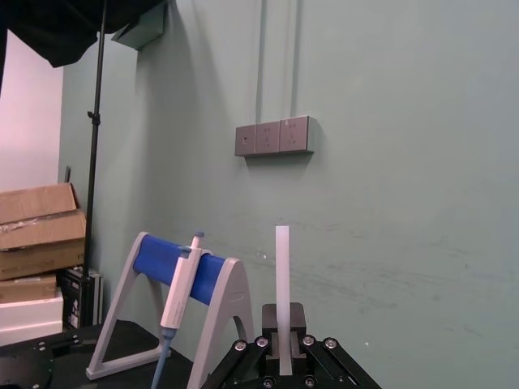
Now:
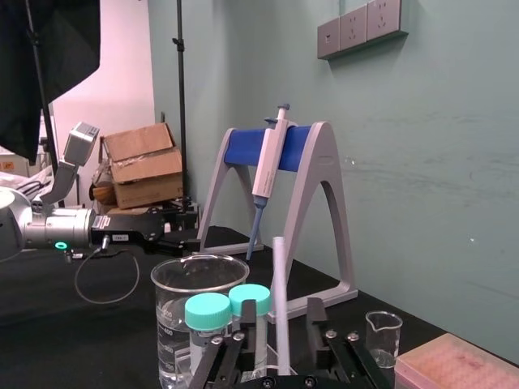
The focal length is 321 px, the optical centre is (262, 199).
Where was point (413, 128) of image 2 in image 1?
[317, 234]
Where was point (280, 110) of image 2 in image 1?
[195, 238]
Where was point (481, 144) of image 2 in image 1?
[371, 259]
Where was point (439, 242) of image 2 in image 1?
[340, 343]
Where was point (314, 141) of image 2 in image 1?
[226, 279]
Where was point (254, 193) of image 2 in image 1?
[162, 323]
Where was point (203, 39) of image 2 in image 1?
[122, 106]
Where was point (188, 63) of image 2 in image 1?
[103, 125]
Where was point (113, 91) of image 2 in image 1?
[8, 139]
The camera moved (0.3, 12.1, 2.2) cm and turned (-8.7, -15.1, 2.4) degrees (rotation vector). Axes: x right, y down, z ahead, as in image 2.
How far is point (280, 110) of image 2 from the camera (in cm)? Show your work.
Same point in image 1: (195, 238)
Lens distortion: small
Corrected for the turn = (195, 238) rotated by (8.7, 15.1, -2.4) degrees = (281, 189)
Parallax in y = 189 - 110 = 79 px
Pixels from centre = 189 - 199 = -10 px
Depth = (focal length * move down - pixels from centre * move ahead) / parallax = (321 * 12.1 - (-10) * 2.2) / 79 = (3884.1 - (-22)) / 79 = 3906.1 / 79 = 49.4 cm
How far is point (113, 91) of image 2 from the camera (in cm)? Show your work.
Same point in image 1: (8, 139)
Lens distortion: small
Corrected for the turn = (8, 139) rotated by (8.7, 15.1, -2.4) degrees = (115, 108)
Parallax in y = 108 - 91 = 17 px
Pixels from centre = 108 - 199 = -91 px
Depth = (focal length * move down - pixels from centre * move ahead) / parallax = (321 * 12.1 - (-91) * 2.2) / 17 = (3884.1 - (-200.2)) / 17 = 4084.3 / 17 = 240.3 cm
